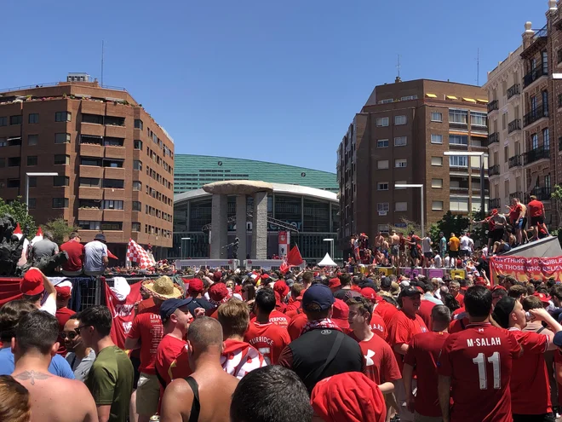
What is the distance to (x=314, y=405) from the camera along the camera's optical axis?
2789 mm

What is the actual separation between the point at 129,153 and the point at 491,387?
65.2 m

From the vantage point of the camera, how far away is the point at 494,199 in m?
48.8

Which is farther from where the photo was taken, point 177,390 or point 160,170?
point 160,170

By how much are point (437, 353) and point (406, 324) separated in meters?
0.95

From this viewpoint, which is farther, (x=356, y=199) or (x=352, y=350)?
(x=356, y=199)

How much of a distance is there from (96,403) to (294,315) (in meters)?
3.36

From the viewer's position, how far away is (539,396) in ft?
16.6

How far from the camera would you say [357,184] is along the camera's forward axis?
233 feet

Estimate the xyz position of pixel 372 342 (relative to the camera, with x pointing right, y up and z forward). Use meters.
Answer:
(0.80, -1.14, 5.12)

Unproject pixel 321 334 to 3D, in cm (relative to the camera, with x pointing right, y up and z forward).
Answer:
(29, -87, 416)

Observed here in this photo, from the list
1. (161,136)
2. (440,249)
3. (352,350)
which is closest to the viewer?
(352,350)

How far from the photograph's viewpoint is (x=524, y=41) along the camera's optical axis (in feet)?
141

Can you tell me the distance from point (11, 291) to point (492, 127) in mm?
47810

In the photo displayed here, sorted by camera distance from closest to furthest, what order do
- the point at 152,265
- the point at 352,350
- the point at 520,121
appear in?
the point at 352,350 < the point at 152,265 < the point at 520,121

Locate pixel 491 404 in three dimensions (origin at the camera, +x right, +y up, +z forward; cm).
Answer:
(160, -146, 446)

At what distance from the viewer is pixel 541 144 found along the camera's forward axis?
4031cm

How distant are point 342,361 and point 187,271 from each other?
74.2ft

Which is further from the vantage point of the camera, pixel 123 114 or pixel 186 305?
pixel 123 114

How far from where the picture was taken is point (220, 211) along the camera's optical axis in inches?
2297

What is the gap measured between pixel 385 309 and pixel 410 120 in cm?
6357

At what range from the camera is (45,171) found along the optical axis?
63.1 metres

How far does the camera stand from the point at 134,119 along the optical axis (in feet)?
219
